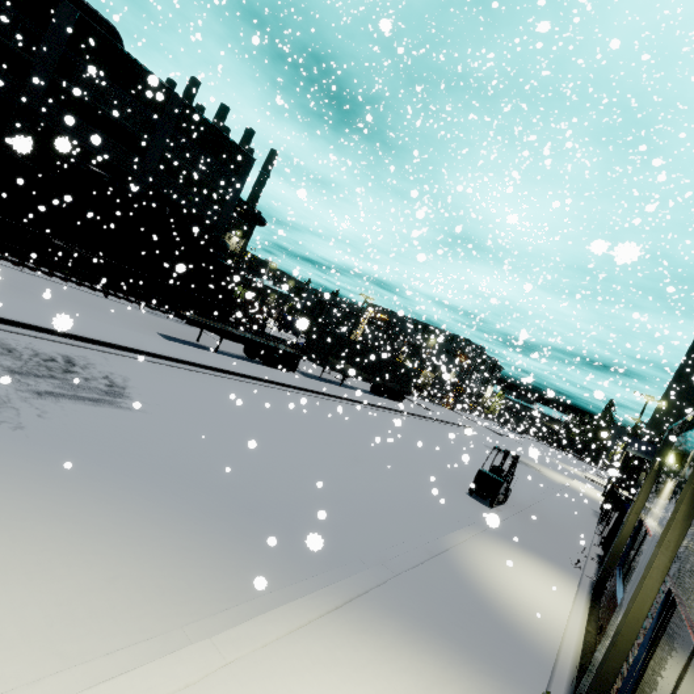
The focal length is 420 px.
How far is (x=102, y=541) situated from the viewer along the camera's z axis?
5.36 m

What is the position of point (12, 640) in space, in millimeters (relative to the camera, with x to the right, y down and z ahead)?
(-3035, 2654, 3668)

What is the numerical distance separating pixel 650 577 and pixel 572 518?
1814 cm

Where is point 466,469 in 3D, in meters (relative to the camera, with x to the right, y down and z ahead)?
(6.34, 6.57, 23.38)

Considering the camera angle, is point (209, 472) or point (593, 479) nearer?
point (209, 472)

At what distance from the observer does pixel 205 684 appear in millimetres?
3911

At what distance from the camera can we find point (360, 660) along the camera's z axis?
17.1ft

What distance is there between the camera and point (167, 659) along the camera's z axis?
3.93 metres

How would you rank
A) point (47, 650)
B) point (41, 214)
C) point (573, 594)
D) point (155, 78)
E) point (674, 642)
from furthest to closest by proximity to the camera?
1. point (41, 214)
2. point (573, 594)
3. point (155, 78)
4. point (674, 642)
5. point (47, 650)

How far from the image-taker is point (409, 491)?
1424cm

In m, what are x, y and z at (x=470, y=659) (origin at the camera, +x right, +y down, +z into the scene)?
(1.75, 4.51, 6.33)

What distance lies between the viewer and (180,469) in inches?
324

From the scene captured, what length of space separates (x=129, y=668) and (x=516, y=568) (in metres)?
9.77

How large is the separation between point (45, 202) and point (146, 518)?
24.1 metres

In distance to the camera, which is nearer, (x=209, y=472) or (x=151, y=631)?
(x=151, y=631)

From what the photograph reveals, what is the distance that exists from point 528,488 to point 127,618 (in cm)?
2637

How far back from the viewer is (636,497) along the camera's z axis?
12.7 m

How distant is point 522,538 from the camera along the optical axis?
1399 centimetres

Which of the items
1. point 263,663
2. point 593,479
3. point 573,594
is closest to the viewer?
point 263,663

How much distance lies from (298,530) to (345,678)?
344 cm

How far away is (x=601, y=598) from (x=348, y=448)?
27.8 ft

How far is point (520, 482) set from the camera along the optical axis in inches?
1091

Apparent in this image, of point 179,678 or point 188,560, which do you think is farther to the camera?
point 188,560
